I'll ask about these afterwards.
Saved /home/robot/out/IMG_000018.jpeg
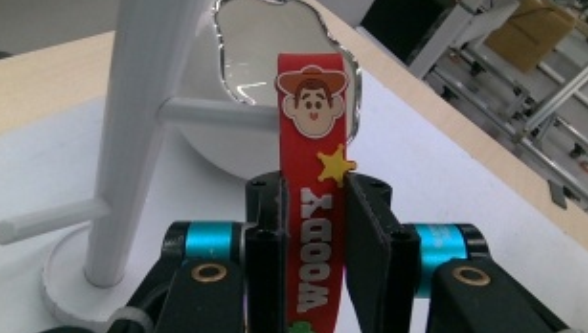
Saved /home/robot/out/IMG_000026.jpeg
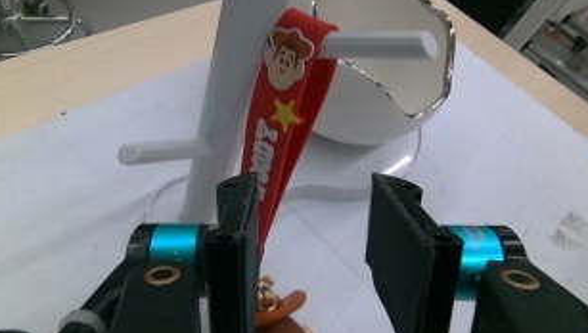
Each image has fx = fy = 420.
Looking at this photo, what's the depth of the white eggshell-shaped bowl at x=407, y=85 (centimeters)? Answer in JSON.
{"value_cm": 29.6}
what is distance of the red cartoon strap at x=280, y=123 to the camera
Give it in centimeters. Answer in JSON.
{"value_cm": 12.5}
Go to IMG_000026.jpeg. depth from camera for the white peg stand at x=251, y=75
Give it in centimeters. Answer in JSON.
{"value_cm": 14.1}
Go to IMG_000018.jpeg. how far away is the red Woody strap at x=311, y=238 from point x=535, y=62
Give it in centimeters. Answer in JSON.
{"value_cm": 312.2}
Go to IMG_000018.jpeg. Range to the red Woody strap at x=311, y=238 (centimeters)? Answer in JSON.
{"value_cm": 9.7}
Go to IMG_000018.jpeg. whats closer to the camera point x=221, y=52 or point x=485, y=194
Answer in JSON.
{"value": "point x=221, y=52"}
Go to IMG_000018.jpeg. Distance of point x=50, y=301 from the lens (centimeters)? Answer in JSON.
{"value_cm": 18.9}
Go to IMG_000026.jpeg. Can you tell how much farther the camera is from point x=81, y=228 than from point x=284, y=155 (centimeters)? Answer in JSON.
{"value_cm": 8.6}
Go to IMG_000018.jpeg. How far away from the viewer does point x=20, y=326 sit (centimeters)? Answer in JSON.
{"value_cm": 18.5}
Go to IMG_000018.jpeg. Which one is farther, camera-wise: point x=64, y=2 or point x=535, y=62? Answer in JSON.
{"value": "point x=535, y=62"}
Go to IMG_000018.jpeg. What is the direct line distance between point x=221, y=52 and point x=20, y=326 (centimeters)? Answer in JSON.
{"value_cm": 16.6}
